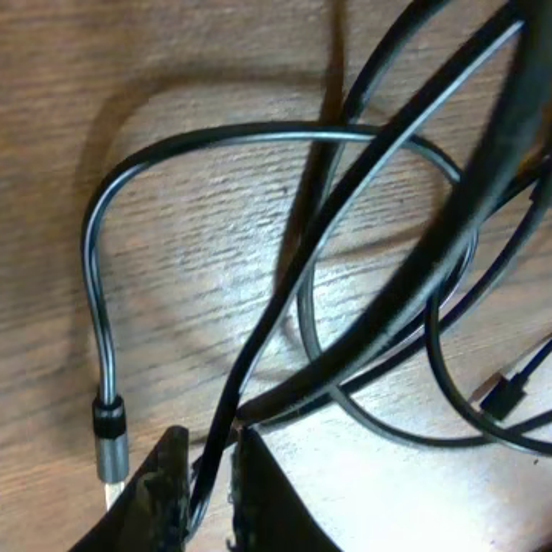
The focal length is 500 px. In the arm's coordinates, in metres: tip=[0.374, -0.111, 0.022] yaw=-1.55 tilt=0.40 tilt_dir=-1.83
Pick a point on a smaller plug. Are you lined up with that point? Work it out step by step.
Smaller plug: at (506, 393)
Where the gripper would land: (167, 347)
Offset right in the picture ≈ 0.139 m
Offset up in the picture ≈ -0.068 m
Picture right, in the arm's axes = (cos(yaw), sin(yaw)) = (cos(-1.55), sin(-1.55)) = (0.021, -1.000)
Picture up, in the arm's axes = (-sin(yaw), cos(yaw)) = (1.000, 0.021)
Move = offset right · picture right + offset up · picture up = 0.139 · (0.021, -1.000) + (-0.068) · (1.000, 0.021) = (-0.065, -0.140) m
Goal = tip + move = (0.374, -0.111) + (-0.065, -0.140) = (0.309, -0.251) m
Length of the move = √((-0.065)² + (-0.140)²) = 0.154 m
Lined up (within 0.02 m)? 0.154 ≥ 0.02, so no
